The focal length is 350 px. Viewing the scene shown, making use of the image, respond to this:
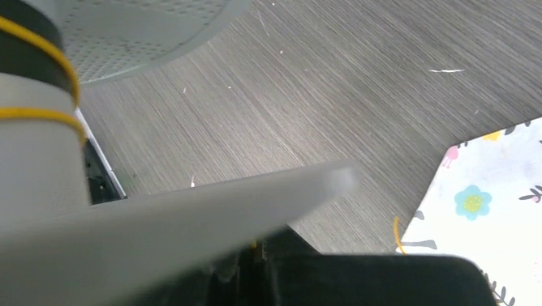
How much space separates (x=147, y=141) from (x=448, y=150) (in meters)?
0.360

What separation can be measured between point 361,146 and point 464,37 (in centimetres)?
12.1

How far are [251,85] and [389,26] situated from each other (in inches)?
5.96

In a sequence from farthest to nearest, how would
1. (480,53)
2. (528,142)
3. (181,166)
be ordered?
1. (181,166)
2. (480,53)
3. (528,142)

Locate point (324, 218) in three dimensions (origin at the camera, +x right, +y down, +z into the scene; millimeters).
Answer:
(51, 64, 341)

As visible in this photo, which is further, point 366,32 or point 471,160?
point 366,32

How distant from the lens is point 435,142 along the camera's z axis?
29.7cm

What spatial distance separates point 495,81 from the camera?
0.278 m

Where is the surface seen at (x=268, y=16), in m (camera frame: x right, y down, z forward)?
(-0.003, -0.149, 0.384)

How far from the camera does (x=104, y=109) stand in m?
0.519

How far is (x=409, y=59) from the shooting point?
1.020 ft

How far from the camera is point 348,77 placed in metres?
0.337

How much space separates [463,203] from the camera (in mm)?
281

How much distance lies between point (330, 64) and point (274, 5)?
0.323 ft

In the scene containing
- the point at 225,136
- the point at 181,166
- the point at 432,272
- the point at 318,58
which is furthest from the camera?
the point at 181,166

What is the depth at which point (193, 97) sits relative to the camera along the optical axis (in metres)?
0.432

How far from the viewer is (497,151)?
0.272 metres

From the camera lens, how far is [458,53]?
0.958 ft

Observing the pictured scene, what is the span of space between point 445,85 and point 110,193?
431 millimetres

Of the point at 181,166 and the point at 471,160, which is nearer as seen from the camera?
the point at 471,160

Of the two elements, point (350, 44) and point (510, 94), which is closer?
point (510, 94)

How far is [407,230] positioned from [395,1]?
204mm

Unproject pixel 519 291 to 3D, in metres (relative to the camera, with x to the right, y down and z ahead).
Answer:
(0.184, 0.103, 0.261)
